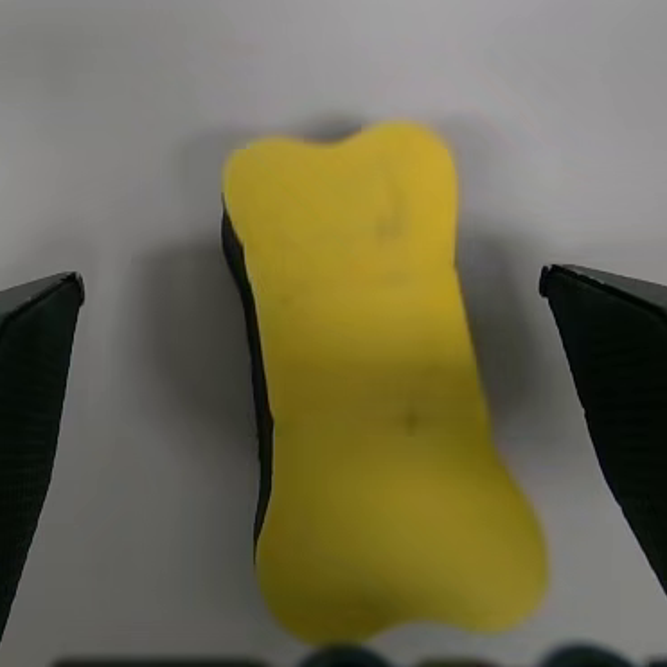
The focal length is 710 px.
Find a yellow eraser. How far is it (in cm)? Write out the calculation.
Location: (396, 518)
Endpoints: (361, 132), (406, 621)
Size in pixels = sqrt((406 - 361)**2 + (621 - 132)**2) = 491 px
Physical size ~ 6.4 cm
Distance from the camera = focal length * physical size / size in pixels = 710 * 6.4 / 491 = 9.3 cm
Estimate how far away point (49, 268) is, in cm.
11.7
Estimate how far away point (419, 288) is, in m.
0.098
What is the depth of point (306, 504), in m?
0.087
